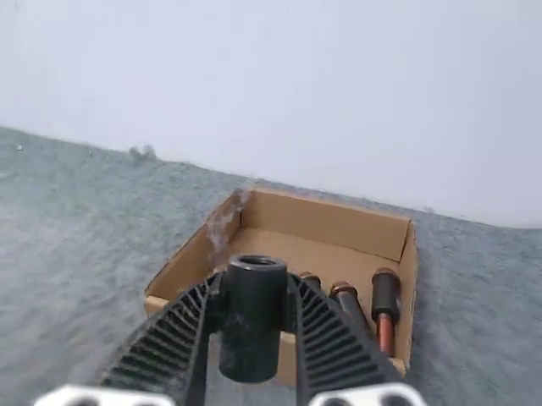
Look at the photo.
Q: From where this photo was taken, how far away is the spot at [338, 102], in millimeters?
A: It's about 407 mm away.
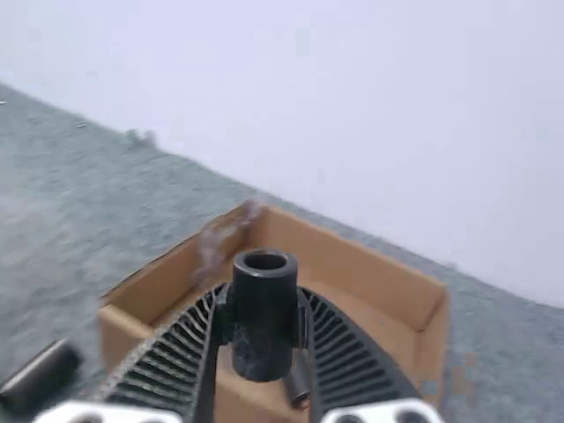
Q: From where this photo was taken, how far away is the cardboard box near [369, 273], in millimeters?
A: It's about 316 mm away.
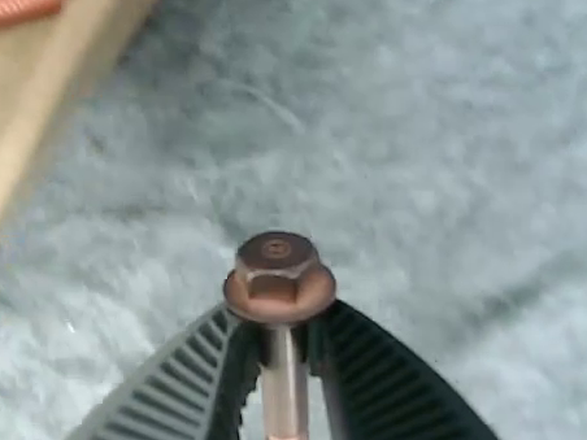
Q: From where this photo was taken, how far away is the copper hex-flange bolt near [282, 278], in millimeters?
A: It's about 107 mm away.
